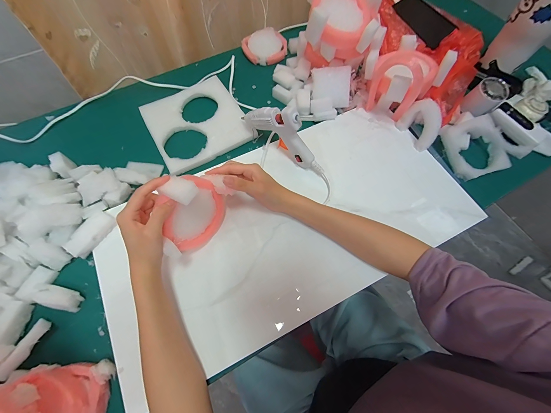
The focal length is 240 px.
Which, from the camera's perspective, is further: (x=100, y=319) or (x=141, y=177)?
(x=141, y=177)

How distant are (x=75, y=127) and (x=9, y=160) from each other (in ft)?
0.387

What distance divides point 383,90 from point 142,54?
580 millimetres

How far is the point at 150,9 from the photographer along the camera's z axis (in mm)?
509

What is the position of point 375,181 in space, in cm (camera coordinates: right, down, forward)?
(18.0, -4.4, 42.8)

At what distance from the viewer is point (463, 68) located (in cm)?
44.8

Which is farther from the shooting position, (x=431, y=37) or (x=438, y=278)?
(x=431, y=37)

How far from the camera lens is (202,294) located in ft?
1.139

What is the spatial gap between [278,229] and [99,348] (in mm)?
301

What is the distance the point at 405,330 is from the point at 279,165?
43.2 centimetres

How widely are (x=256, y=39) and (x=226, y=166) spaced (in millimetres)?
381

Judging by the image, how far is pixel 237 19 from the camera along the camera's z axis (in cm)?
64.7

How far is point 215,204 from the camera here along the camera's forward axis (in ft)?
1.197

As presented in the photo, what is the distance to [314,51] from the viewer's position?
0.495 m

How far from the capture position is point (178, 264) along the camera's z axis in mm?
366

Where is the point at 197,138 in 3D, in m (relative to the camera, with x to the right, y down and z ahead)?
(-0.150, -0.130, 0.457)

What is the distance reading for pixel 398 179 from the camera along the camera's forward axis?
0.429 metres

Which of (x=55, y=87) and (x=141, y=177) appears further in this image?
(x=55, y=87)

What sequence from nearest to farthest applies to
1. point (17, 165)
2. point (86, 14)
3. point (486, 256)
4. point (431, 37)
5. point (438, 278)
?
point (438, 278)
point (17, 165)
point (86, 14)
point (431, 37)
point (486, 256)

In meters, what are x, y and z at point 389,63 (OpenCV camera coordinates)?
(0.185, -0.232, 0.386)

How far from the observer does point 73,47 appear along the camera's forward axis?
20.13 inches

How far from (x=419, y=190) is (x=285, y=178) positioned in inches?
9.34

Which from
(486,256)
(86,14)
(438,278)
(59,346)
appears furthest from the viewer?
(486,256)
